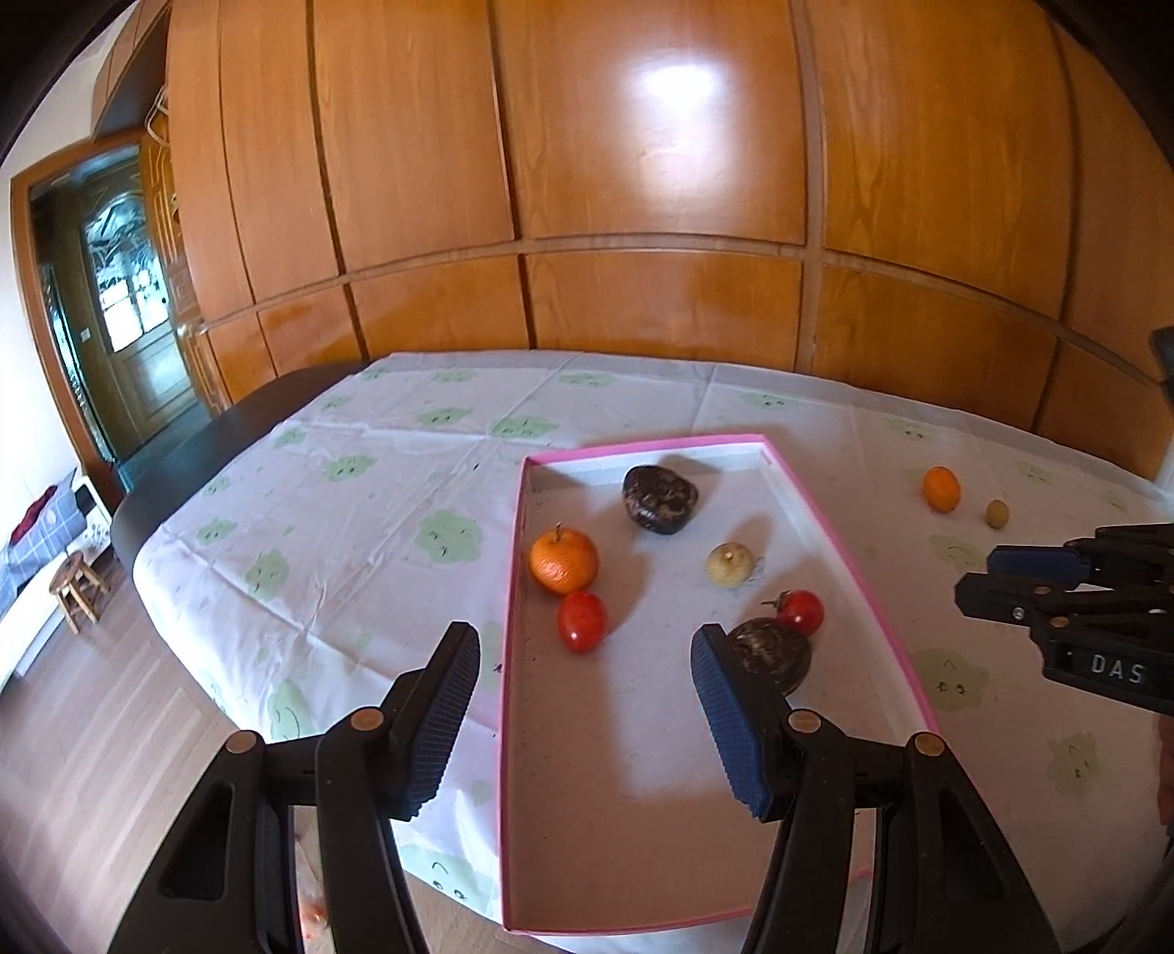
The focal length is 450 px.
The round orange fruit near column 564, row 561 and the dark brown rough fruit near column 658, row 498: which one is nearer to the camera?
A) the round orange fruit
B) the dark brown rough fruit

A

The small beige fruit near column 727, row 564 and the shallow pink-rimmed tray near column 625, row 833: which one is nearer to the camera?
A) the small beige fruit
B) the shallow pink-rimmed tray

B

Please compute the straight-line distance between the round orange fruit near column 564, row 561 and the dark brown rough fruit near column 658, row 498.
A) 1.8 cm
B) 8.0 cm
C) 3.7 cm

B

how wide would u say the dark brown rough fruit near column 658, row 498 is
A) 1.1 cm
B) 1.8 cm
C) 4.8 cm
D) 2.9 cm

C

